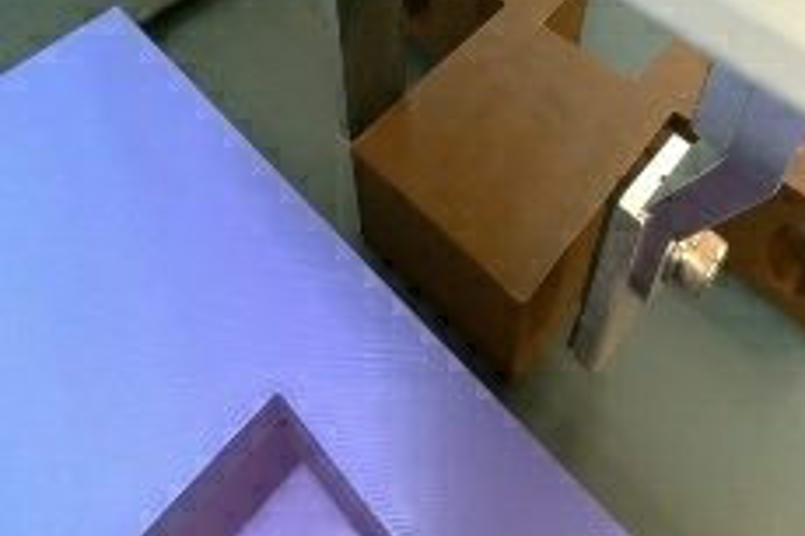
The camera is 13.1 cm above the table.
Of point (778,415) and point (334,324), point (334,324) is higher.
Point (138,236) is 5.4 cm above the table.
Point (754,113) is 7.2 cm above the table.
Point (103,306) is 5.4 cm above the table.
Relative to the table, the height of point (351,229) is 0.0 cm.
